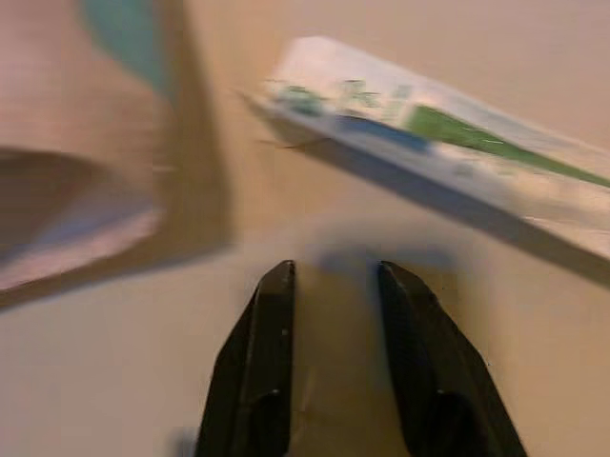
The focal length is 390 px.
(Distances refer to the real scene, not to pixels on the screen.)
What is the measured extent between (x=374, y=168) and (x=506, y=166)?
0.124 ft

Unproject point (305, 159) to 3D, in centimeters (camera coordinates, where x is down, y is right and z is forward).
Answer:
(-1.8, -0.1, 11.3)

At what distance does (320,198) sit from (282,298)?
36 millimetres

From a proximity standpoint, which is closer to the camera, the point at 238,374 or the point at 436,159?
the point at 238,374

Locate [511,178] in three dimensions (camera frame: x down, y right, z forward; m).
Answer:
(-0.012, 0.057, 0.109)

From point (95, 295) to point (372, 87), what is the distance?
98mm

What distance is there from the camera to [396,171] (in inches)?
4.39

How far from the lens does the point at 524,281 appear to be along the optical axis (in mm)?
101

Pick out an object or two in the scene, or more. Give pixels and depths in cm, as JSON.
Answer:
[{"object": "tube", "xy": [438, 143], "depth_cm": 11.3}]

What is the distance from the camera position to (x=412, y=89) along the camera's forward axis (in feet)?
0.39

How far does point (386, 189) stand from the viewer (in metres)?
0.11

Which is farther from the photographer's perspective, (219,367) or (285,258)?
(285,258)

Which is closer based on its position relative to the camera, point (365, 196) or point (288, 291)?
point (288, 291)

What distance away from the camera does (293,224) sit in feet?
0.35

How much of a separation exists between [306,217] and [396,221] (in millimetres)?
25

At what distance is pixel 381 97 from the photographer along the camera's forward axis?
0.388ft

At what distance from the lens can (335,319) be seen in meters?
0.10

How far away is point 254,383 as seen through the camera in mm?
67
